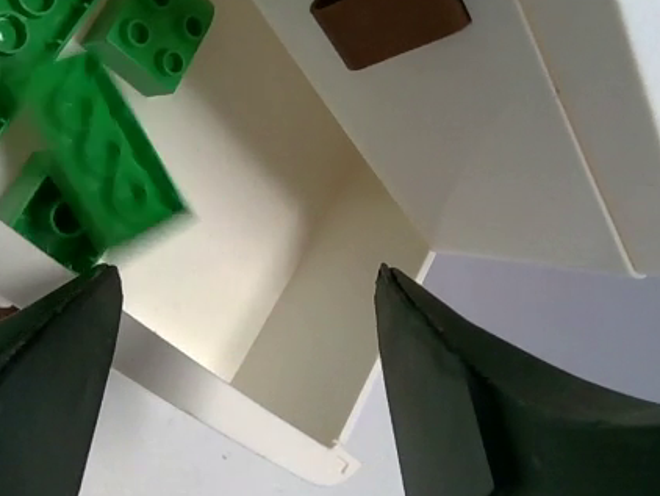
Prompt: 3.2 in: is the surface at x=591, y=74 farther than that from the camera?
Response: Yes

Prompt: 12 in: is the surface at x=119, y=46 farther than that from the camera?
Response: No

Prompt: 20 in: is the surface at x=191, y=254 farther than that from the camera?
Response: No

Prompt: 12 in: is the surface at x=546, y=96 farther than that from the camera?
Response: No

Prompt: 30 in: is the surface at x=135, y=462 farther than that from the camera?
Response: No

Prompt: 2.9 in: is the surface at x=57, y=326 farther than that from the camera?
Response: Yes

